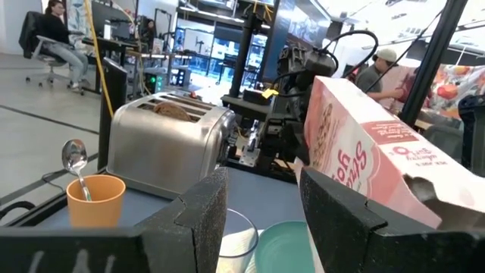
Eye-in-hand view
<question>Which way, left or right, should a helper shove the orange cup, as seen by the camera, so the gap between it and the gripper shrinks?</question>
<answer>Right.</answer>
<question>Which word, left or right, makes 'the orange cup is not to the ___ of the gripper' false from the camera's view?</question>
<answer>Left.</answer>
